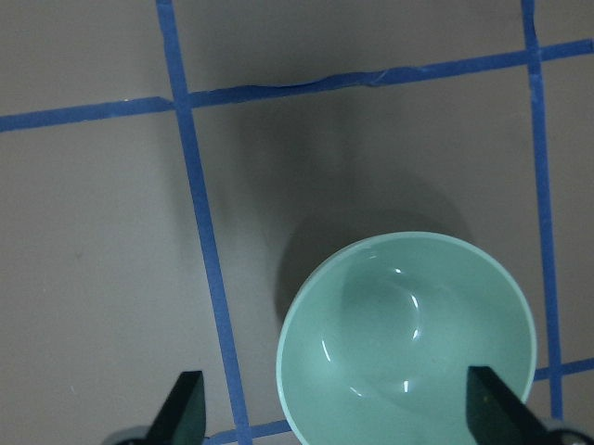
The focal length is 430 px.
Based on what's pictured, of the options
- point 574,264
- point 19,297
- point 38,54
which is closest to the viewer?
point 38,54

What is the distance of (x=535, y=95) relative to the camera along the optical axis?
0.30 metres

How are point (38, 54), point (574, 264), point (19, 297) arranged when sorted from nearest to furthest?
point (38, 54)
point (19, 297)
point (574, 264)

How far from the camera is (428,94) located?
11.43 inches

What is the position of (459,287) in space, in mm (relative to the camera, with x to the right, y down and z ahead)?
(101, 40, 270)

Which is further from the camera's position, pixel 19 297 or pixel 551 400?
pixel 551 400

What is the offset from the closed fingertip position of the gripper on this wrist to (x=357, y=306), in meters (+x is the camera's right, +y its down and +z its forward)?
(0.027, -0.001, 0.133)

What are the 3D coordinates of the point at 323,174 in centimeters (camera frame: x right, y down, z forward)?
(1.6, -3.4, 29.1)

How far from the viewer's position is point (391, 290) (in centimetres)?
29.3

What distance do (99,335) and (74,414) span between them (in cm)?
6.2

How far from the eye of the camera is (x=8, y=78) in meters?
0.26

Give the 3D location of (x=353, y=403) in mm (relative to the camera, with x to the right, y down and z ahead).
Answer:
(36, 120, 288)

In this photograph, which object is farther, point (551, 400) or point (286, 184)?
point (551, 400)

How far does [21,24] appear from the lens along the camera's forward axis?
10.25 inches

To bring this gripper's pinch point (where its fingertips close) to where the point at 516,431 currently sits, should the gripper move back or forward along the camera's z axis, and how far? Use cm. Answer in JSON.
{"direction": "back", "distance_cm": 4.9}

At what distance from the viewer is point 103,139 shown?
0.901 feet

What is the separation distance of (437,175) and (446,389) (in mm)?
144

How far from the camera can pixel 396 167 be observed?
295mm

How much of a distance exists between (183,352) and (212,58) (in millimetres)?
199

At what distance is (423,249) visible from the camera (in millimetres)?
255

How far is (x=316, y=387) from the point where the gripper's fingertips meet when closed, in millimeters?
126

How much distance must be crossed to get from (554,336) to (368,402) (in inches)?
6.08

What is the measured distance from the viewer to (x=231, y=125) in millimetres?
281

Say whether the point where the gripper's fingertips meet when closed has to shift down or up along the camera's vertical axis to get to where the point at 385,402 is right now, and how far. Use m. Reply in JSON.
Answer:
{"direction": "down", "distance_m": 0.064}

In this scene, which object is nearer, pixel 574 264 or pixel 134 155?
pixel 134 155

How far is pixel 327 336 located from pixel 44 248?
7.70 inches

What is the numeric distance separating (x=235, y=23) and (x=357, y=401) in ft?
0.85
